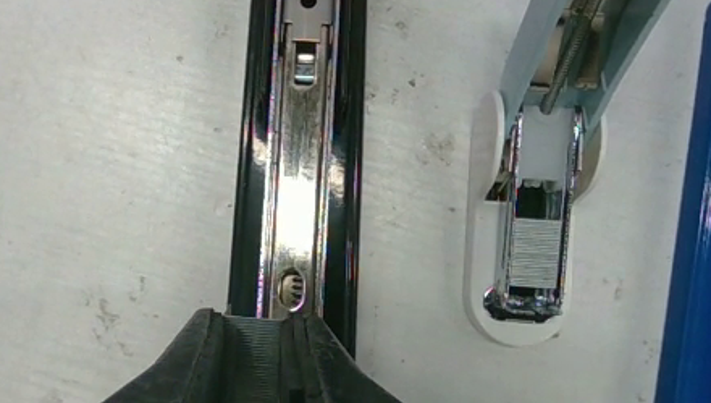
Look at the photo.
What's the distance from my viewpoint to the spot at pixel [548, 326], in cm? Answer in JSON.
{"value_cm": 19.8}
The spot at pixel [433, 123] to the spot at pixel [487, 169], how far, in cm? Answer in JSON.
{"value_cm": 2.3}
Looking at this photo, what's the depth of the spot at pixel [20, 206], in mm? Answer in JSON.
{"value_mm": 191}
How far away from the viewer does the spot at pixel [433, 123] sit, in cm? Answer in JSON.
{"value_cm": 20.2}
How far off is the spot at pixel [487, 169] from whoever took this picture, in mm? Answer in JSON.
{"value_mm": 188}
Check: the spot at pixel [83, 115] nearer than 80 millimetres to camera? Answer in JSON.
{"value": false}
